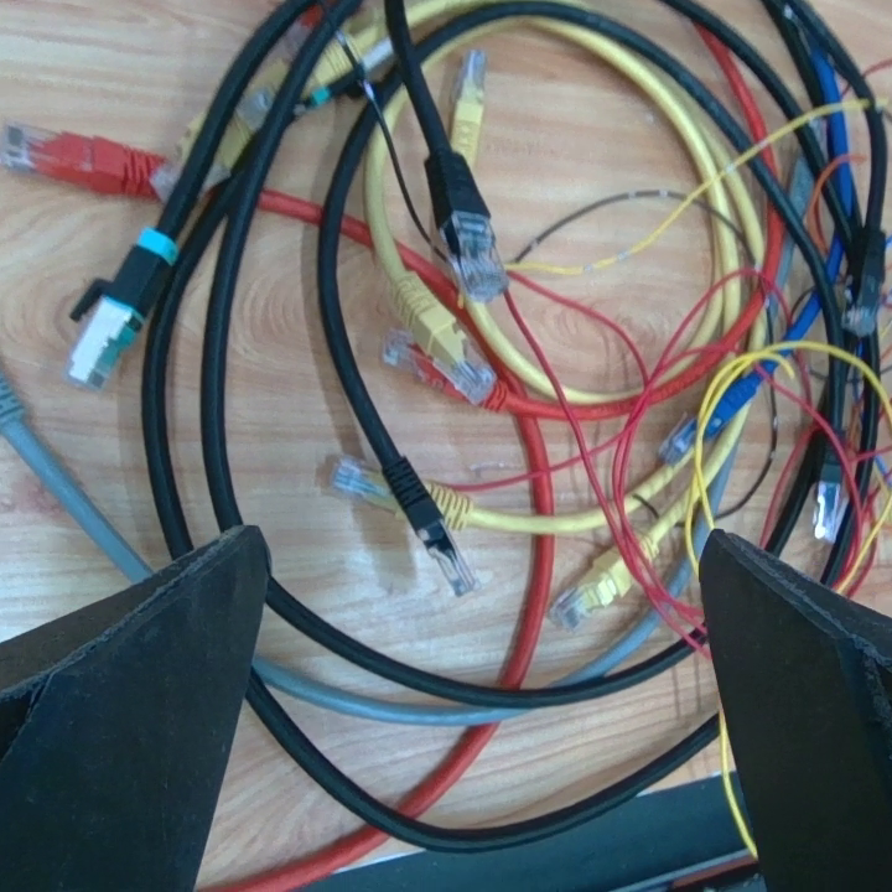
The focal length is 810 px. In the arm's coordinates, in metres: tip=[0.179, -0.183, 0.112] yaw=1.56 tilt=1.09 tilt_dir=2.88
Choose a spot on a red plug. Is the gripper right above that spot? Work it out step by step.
Red plug: at (93, 162)
Spot straight below the gripper: (337, 563)
Gap right in the picture ~ -0.074 m
Gap up in the picture ~ 0.104 m
Picture right, in the arm's axes = (cos(yaw), sin(yaw)) = (cos(1.56), sin(1.56)) = (0.011, 1.000)
Picture up, in the arm's axes = (-sin(yaw), cos(yaw)) = (-1.000, 0.011)
Move = gap right * picture right + gap up * picture up = -0.074 * (0.011, 1.000) + 0.104 * (-1.000, 0.011) = (-0.105, -0.073) m
Target = tip + move = (0.179, -0.183) + (-0.105, -0.073) = (0.074, -0.256) m
Distance to move = sqrt((-0.105)**2 + (-0.073)**2) = 0.128 m
Lined up (within 0.02 m)? 0.128 >= 0.02, so no
